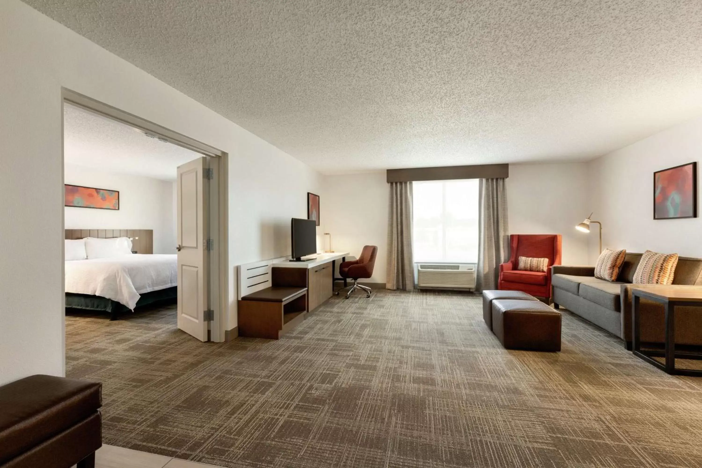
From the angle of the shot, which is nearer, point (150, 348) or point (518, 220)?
point (150, 348)

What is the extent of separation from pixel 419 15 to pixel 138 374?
10.9 feet

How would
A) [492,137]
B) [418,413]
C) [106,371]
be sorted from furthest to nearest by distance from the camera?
[492,137] → [106,371] → [418,413]

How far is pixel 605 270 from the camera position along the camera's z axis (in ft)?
13.3

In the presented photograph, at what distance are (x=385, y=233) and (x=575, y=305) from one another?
339cm

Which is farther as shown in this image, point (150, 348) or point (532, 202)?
point (532, 202)

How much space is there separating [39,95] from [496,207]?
6064 mm

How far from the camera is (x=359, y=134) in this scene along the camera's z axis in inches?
152

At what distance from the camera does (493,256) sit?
18.7 feet

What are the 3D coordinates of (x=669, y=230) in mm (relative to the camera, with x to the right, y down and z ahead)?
(3841, -41, 3645)

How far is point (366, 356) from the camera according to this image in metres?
2.87

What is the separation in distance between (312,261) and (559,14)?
365 cm

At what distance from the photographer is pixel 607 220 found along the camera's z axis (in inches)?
195

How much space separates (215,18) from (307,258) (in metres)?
3.45

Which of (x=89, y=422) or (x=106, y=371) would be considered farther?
(x=106, y=371)

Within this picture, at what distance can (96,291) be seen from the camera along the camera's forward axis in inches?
163

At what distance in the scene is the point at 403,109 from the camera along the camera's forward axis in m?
3.05

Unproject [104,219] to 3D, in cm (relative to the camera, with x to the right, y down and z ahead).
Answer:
(-499, -30, 612)

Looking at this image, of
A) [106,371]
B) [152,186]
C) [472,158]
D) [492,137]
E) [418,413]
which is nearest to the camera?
[418,413]

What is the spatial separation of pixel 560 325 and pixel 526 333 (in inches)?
12.1

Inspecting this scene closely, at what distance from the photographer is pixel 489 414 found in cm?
193

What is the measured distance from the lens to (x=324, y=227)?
661 centimetres

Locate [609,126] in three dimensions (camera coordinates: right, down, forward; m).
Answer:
(3.04, -1.27, 3.55)
